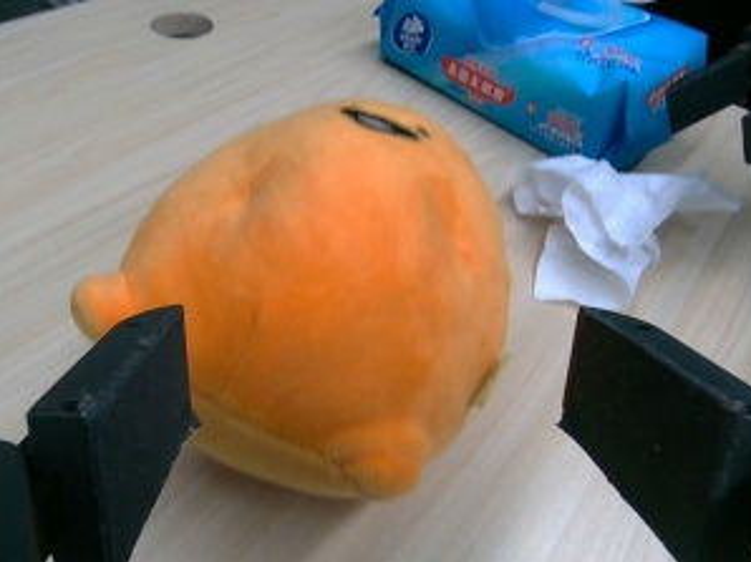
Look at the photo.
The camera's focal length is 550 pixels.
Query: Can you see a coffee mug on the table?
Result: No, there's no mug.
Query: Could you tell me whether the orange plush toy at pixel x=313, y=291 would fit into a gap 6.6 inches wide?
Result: yep
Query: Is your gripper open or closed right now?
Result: It's open.
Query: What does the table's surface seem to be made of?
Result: It seems to be made of light-coloured wood or a wood-look laminate.
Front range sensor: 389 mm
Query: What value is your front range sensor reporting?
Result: My front range sensor is reporting 389 mm.
